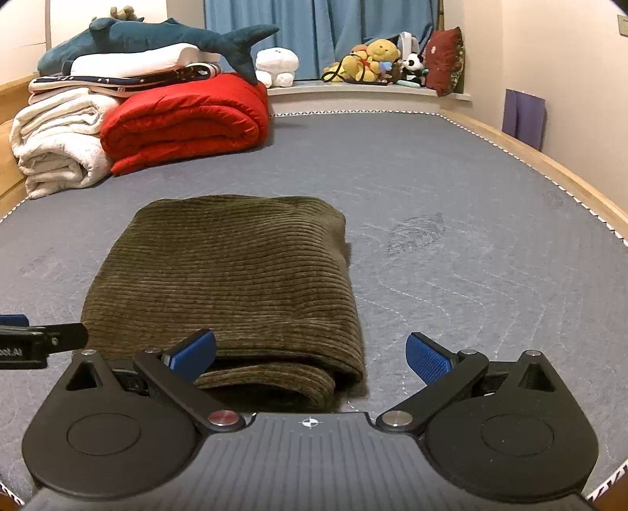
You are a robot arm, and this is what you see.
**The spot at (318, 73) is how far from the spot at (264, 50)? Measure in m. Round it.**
0.55 m.

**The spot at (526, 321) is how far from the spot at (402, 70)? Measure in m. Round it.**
1.49 m.

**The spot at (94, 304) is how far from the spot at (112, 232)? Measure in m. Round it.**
0.34 m.

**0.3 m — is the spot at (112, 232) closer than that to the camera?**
No.

